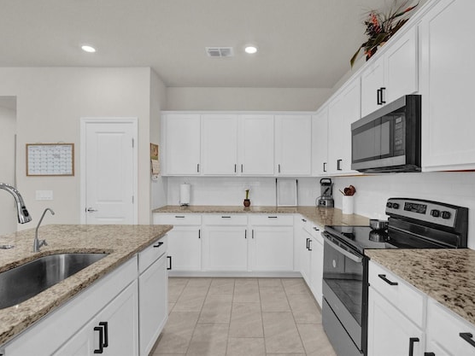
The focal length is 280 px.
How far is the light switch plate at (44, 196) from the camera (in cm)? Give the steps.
Endpoints: (35, 195), (53, 195)
True size ≈ 23.8 cm
Size in the image = 53 - 35 = 18 px
Depth = focal length * true size / size in the image = 280 * 23.8 / 18 = 370.2 cm
